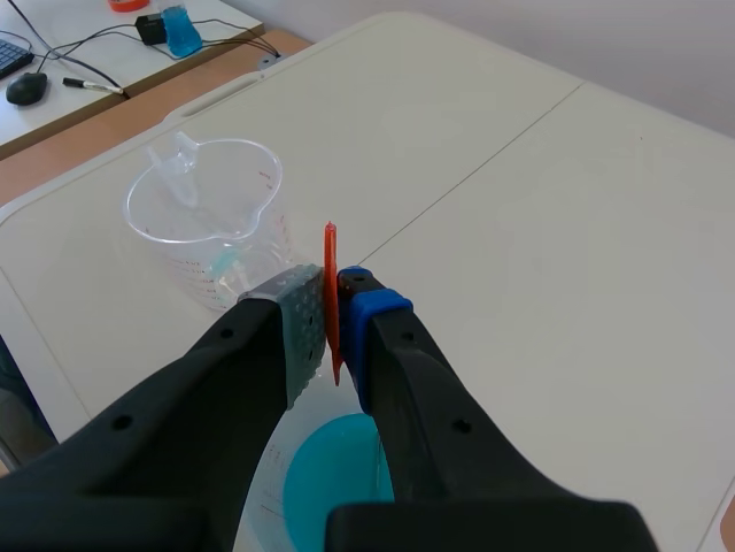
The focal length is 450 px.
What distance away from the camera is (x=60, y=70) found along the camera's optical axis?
914 millimetres

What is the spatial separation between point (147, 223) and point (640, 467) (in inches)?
12.90

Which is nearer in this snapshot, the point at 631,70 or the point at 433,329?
the point at 433,329

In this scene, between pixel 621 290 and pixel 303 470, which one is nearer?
pixel 303 470

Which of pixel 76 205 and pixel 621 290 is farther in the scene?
pixel 76 205

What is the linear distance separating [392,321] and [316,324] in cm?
3.1

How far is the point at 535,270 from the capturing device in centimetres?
33.7

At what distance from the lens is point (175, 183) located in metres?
0.30

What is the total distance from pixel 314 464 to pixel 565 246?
24.4cm

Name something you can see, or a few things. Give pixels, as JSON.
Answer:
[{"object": "handle", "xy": [330, 247]}]

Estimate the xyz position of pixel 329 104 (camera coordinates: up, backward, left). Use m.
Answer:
(0.176, -0.465, 0.047)

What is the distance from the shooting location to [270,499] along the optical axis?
0.25 m

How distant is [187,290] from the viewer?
1.071 ft

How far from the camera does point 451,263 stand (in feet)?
1.13

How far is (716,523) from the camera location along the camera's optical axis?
23.8cm

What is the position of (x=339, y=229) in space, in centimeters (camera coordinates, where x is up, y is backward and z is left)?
(3.6, -36.7, 2.8)

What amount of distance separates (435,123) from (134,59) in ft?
2.65

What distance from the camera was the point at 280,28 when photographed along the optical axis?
1.01 meters
